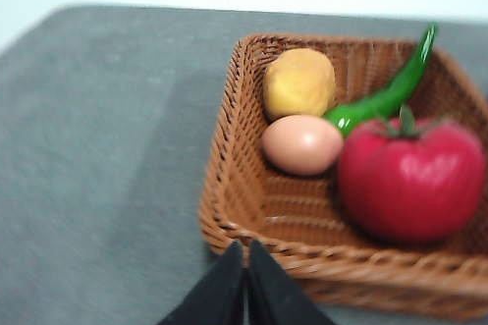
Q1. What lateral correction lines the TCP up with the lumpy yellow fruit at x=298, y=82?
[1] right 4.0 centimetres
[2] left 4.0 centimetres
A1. 1

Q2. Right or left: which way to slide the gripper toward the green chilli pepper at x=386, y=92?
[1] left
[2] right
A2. 2

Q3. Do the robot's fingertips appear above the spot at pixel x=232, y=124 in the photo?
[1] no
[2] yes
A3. 1

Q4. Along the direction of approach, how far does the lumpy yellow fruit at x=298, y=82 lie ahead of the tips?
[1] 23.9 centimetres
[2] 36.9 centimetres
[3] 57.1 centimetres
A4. 1

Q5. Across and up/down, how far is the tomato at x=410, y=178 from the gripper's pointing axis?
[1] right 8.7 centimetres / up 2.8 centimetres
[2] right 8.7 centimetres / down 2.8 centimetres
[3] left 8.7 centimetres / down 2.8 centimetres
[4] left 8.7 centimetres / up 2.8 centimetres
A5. 2

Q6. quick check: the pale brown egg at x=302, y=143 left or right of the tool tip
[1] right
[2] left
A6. 1

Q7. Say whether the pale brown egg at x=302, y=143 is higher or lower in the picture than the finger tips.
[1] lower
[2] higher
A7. 2

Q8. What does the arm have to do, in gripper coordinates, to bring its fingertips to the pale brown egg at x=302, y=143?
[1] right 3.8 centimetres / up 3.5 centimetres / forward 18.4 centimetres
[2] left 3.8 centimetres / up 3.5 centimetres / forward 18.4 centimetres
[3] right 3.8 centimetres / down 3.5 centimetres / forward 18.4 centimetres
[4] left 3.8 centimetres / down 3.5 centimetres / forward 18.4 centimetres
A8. 3

